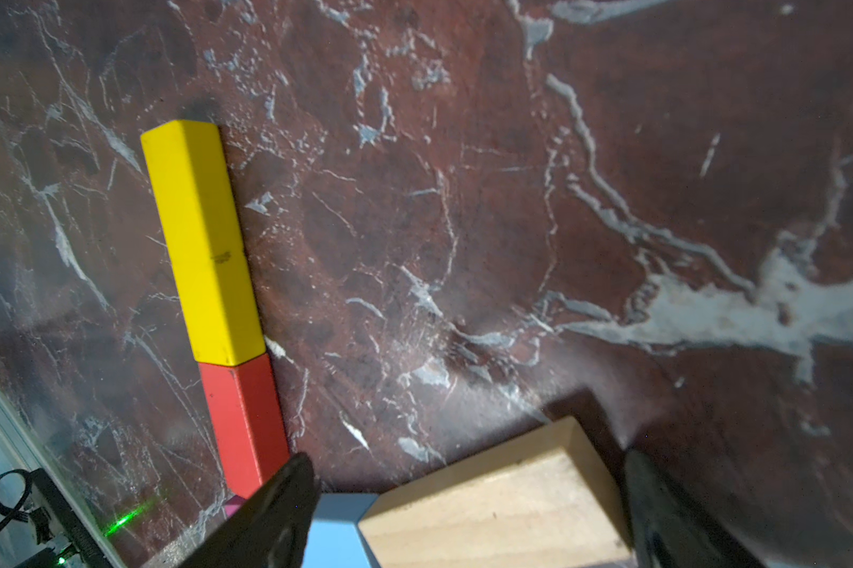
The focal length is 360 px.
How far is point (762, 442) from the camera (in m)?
0.082
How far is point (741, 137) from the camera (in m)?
0.074
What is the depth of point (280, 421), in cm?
16.1
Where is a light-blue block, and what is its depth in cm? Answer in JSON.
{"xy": [341, 565], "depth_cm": 13.8}
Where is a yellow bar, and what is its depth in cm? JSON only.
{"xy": [184, 158], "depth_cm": 13.4}
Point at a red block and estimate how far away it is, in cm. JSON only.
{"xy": [245, 411], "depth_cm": 14.9}
